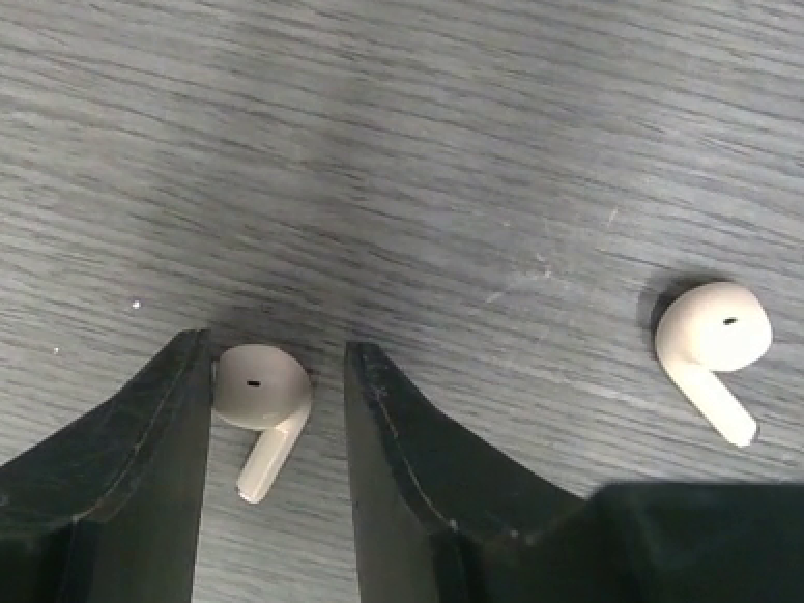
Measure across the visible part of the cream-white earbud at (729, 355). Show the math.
Physical size ≈ 1.9 cm
Opposite edges: (686, 396), (768, 320)
Apparent size = √((768 − 686)² + (396 − 320)²) = 112 px
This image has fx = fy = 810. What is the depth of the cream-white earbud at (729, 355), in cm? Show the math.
Depth = focal length × physical size / apparent size = 810 × 1.9 / 112 = 13.7 cm
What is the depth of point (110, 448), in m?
0.092
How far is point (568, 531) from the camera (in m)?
0.040
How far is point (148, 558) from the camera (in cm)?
8.7
